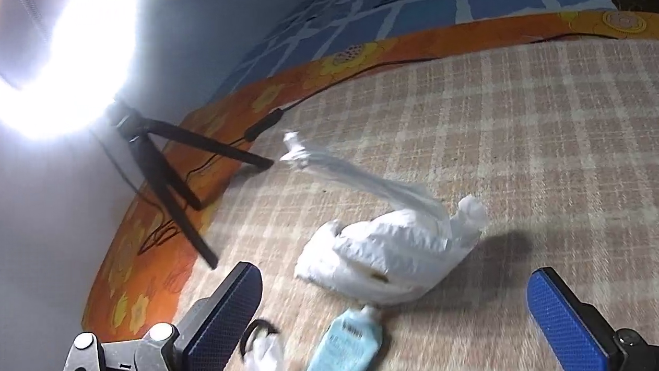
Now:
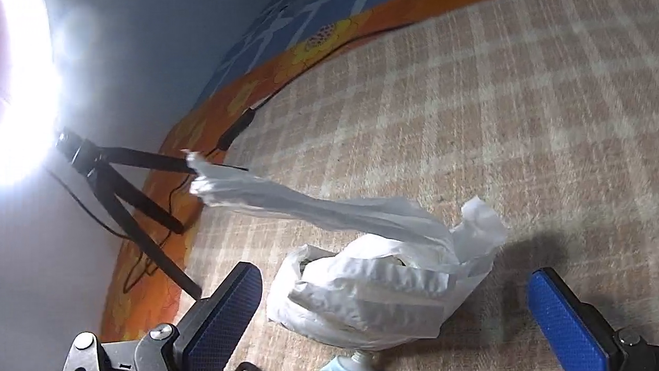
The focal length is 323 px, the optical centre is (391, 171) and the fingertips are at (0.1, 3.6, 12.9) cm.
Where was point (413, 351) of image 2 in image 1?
[409, 310]
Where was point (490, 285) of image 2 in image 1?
[473, 264]
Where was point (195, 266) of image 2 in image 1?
[213, 238]
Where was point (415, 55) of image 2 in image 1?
[433, 86]
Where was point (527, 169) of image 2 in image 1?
[509, 184]
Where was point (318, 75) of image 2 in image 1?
[347, 90]
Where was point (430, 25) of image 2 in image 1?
[448, 62]
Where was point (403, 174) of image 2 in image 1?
[414, 178]
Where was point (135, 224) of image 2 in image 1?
[166, 191]
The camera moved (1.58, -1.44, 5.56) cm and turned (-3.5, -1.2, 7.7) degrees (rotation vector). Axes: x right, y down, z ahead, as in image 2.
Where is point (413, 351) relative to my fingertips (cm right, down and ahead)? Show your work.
In image 1: (409, 310)
Lens distortion: too large to triangulate
Estimated depth ≈ 14.0 cm
Right of the camera ≈ 1.1 cm
Down from the camera ≈ 8.8 cm
Offset = (right, down, depth) − fingertips = (1.1, 8.8, 14.0) − (0.1, 3.6, 12.9) = (1.0, 5.2, 1.1) cm
Between the fingers? no
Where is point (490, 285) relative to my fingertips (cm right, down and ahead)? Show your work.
In image 1: (473, 264)
Lens distortion: small
Corrected for the turn = (473, 264) rotated by (3.5, 1.2, -7.7) degrees = (489, 231)
Disparity in y = 231 − 285 = -54 px
Pixels from centre = 231 − 171 = 60 px
Depth = (focal length × move down − pixels from centre × move ahead) / disparity = (323 × (-1.44) − 60 × 5.56) / (-54) = (-465.12 − 333.6) / (-54) = -798.72 / (-54) = 14.8 cm
Right of the camera ≈ 4.9 cm
Down from the camera ≈ 5.6 cm
Offset = (right, down, depth) − fingertips = (4.9, 5.6, 14.8) − (0.1, 3.6, 12.9) = (4.8, 2.0, 1.9) cm
Between the fingers? no
